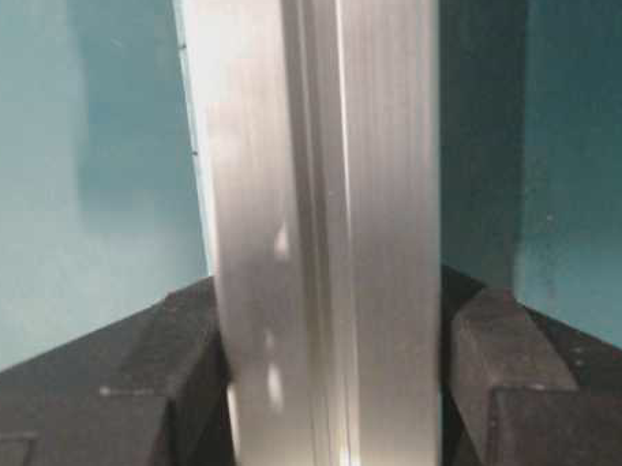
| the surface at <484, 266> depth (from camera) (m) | 0.171 |
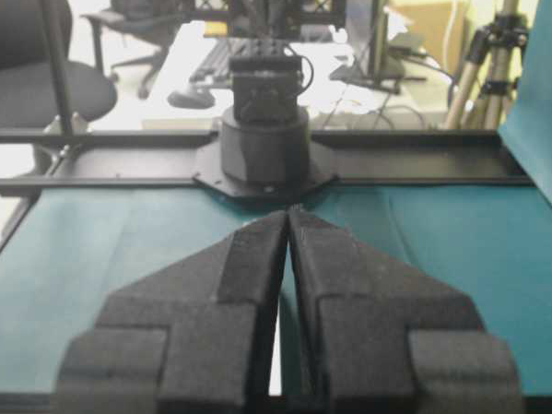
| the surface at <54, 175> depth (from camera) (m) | 0.836 |
